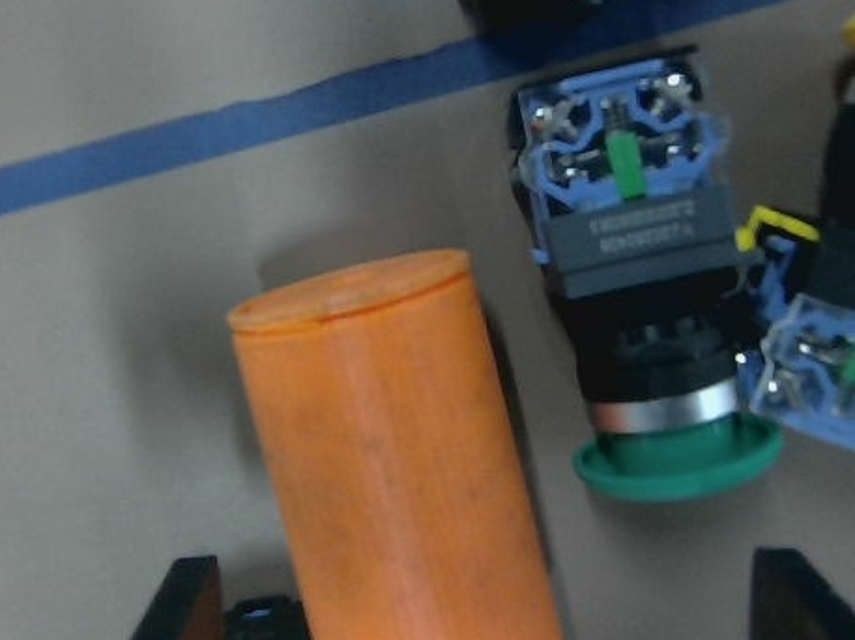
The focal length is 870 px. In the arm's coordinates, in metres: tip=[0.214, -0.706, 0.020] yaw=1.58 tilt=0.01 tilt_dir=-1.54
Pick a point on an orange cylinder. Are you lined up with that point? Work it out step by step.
Orange cylinder: pixel (365, 360)
Spot straight below the gripper: (478, 572)
Error right in the picture ~ -0.019 m
Error up in the picture ~ 0.045 m
Picture right, in the arm's axes = (cos(yaw), sin(yaw)) = (cos(1.58), sin(1.58)) = (-0.009, 1.000)
Picture up, in the arm's axes = (-sin(yaw), cos(yaw)) = (-1.000, -0.009)
Move = error right * picture right + error up * picture up = -0.019 * (-0.009, 1.000) + 0.045 * (-1.000, -0.009) = (-0.045, -0.019) m
New position = tip + move = (0.214, -0.706) + (-0.045, -0.019) = (0.169, -0.725) m
Distance to move = sqrt((-0.045)**2 + (-0.019)**2) = 0.049 m
Lined up (within 0.02 m)? 0.049 >= 0.02, so no
